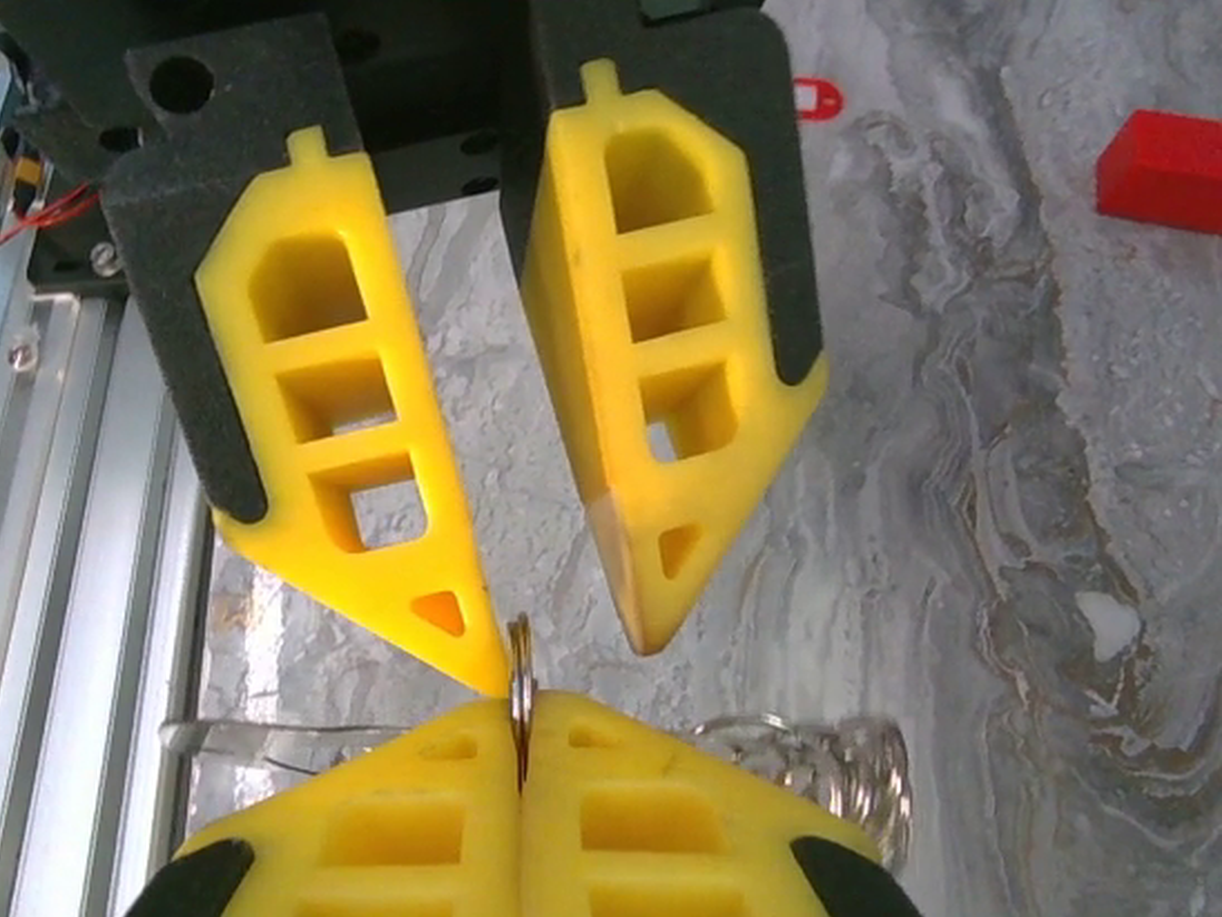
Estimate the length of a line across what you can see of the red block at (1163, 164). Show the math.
Physical size ≈ 3.9 cm
Endpoints: (1156, 221), (1170, 114)
Apparent size = √((1170 − 1156)² + (221 − 114)²) = 108 px
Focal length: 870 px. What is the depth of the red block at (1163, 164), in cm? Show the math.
Distance from the camera = focal length × physical size / apparent size = 870 × 3.9 / 108 = 31.4 cm
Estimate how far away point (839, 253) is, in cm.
34.5
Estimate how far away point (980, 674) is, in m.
0.269
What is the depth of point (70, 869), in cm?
25.8
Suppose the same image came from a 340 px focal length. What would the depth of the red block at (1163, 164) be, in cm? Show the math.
Distance from the camera = focal length × physical size / apparent size = 340 × 3.9 / 108 = 12.3 cm
